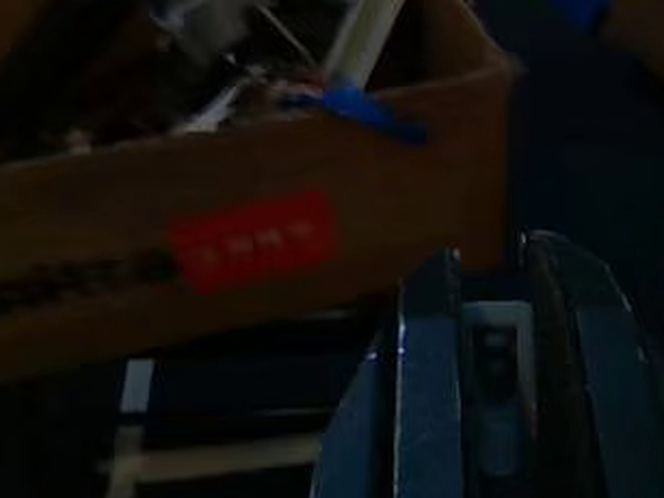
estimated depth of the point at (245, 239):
22 inches.
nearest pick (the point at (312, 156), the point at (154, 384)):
The point at (312, 156).
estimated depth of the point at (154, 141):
20 inches.
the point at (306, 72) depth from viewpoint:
25 inches.
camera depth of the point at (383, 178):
22 inches.
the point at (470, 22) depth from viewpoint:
22 inches.
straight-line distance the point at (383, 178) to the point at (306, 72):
5 inches.
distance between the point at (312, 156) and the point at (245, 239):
3 inches.
